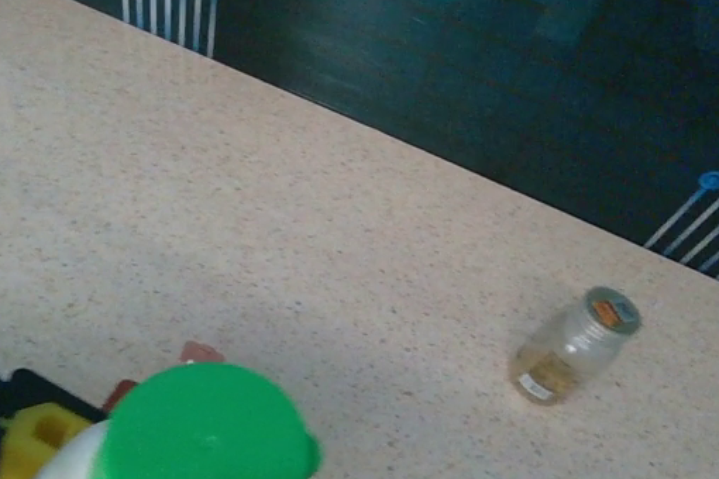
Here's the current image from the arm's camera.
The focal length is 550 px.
[request] Planning a pinch grasp on the bottle near <582, 338>: how wide is it? (in cm) Tell me briefly.
[reply] Best guess: 4.7 cm.
[request] Which is closer: the bottle near <582, 338>, the green cap near <206, 437>? Tell me briefly.
[reply] the green cap
[request] Please, the length of the bottle near <582, 338>? (in cm) Tell me briefly.
[reply] 10.0 cm, roughly.
[request] Distance from the bottle near <582, 338> to the green cap near <206, 437>? (in cm) Tell me briefly.
[reply] Somewhere around 33.3 cm.
